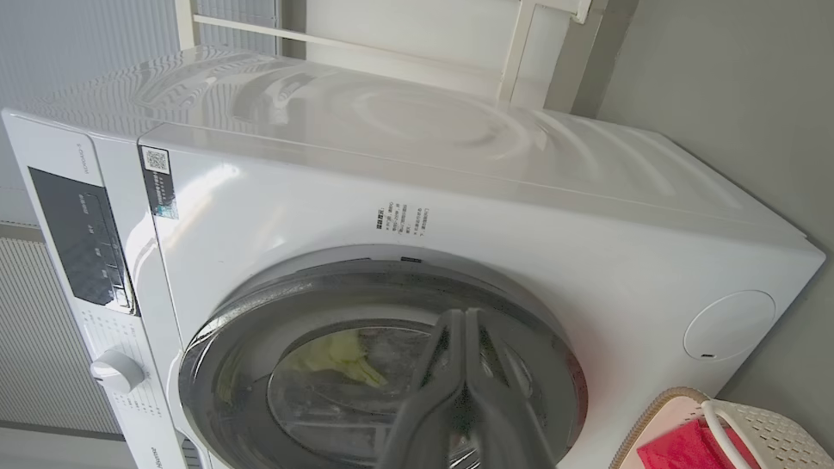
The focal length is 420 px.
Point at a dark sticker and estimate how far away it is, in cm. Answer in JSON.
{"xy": [155, 157], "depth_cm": 33.0}
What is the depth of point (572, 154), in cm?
47.0
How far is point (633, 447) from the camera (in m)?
0.521
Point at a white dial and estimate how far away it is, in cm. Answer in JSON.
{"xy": [117, 372], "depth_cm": 45.7}
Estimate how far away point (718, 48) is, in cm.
64.0
